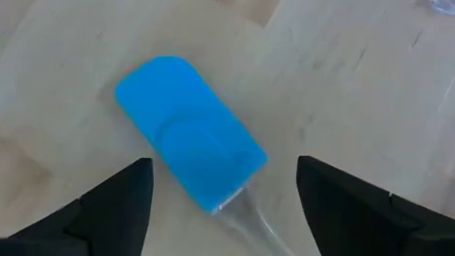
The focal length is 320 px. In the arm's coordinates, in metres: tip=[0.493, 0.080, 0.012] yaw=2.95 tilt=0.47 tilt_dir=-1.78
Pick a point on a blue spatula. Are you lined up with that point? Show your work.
Blue spatula: at (188, 145)
Going straight down, the gripper lands at: (229, 173)
Offset right in the picture ~ -0.015 m
Offset up in the picture ~ 0.010 m
Picture right, in the arm's axes = (cos(yaw), sin(yaw)) = (cos(2.95), sin(2.95)) = (-0.982, 0.190)
Picture up, in the arm's axes = (-sin(yaw), cos(yaw)) = (-0.190, -0.982)
Move = offset right * picture right + offset up * picture up = -0.015 * (-0.982, 0.190) + 0.010 * (-0.190, -0.982) = (0.013, -0.013) m
Target = tip + move = (0.493, 0.080) + (0.013, -0.013) = (0.506, 0.067) m
Length of the move = sqrt(0.013**2 + (-0.013)**2) = 0.018 m
Lined up (within 0.02 m)? 0.018 < 0.02, so yes
